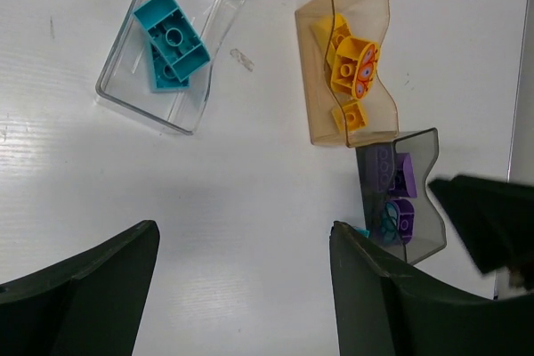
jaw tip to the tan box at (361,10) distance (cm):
35.6
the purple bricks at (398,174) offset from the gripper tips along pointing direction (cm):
21.6
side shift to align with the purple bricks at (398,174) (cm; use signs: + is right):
19.3
